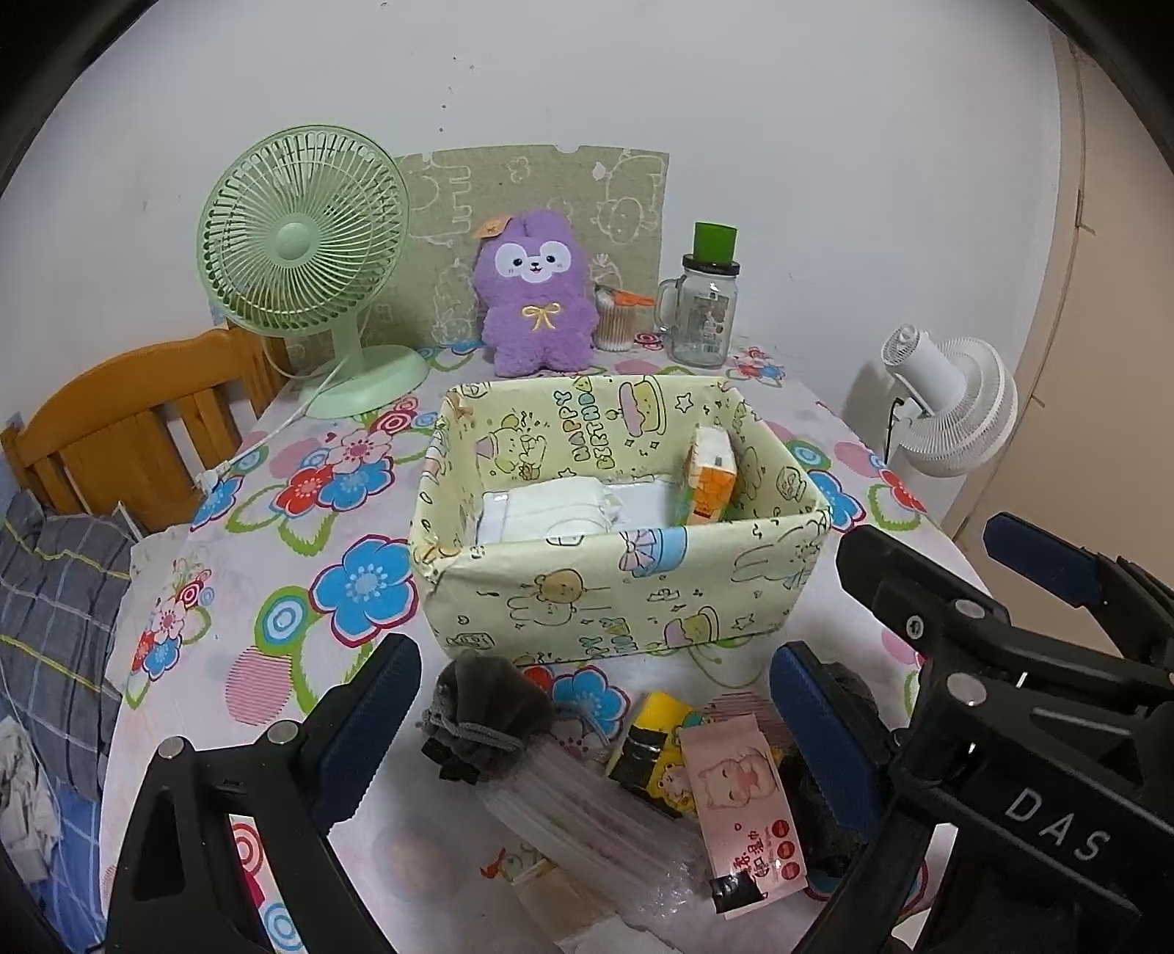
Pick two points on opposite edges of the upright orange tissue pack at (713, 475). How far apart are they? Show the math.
Real size: about 3.1 cm
Edges: (685, 475), (737, 476)
Size in the image = sqrt((737 - 685)^2 + (476 - 475)^2) = 52 px
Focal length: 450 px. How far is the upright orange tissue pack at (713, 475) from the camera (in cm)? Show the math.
Depth = focal length * real size / size in the image = 450 * 3.1 / 52 = 26.8 cm
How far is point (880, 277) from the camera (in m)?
0.624
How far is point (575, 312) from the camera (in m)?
0.489
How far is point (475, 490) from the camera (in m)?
0.306
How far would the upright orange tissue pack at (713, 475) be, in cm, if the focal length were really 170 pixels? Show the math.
Depth = focal length * real size / size in the image = 170 * 3.1 / 52 = 10.1 cm
